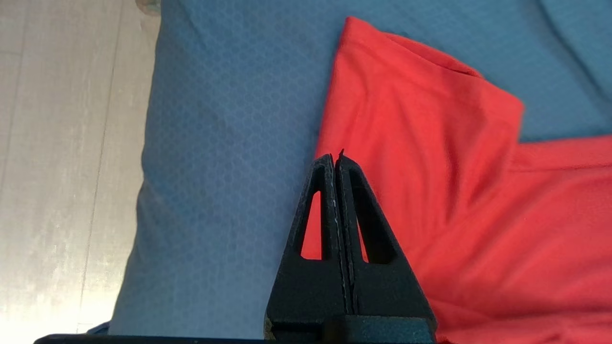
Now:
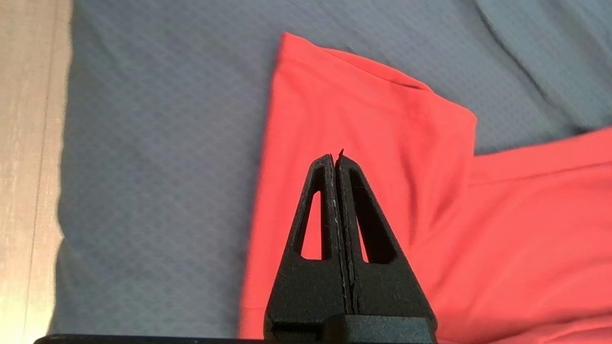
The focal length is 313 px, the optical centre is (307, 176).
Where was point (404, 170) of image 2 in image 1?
[448, 150]
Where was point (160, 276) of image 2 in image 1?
[227, 222]
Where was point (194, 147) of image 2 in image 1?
[262, 115]
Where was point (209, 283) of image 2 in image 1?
[267, 232]
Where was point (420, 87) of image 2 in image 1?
[470, 73]
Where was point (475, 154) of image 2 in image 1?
[520, 141]
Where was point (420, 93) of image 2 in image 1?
[470, 79]
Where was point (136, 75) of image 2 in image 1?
[217, 49]
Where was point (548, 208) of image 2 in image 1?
[589, 201]
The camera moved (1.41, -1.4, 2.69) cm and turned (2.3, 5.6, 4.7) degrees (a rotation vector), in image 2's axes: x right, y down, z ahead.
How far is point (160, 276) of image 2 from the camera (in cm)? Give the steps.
In image 1: (227, 222)
Lens distortion: small
With the camera's turn undone = (227, 222) rotated by (-2.3, -5.6, -4.7) degrees = (198, 244)
Disparity in x = 198 - 160 = 38 px
Pixels from centre = 198 - 307 = -109 px
Depth = (focal length * move right - pixels from centre * move ahead) / disparity = (313 * 1.41 - (-109) * 2.69) / 38 = (441.33 - (-293.21)) / 38 = 734.54 / 38 = 19.3 cm
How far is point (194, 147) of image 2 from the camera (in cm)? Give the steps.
In image 1: (262, 115)
Lens distortion: small
With the camera's turn undone = (262, 115) rotated by (-2.3, -5.6, -4.7) degrees = (226, 132)
Disparity in x = 226 - 194 = 32 px
Pixels from centre = 226 - 307 = -81 px
Depth = (focal length * move right - pixels from centre * move ahead) / disparity = (313 * 1.41 - (-81) * 2.69) / 32 = (441.33 - (-217.89)) / 32 = 659.22 / 32 = 20.6 cm
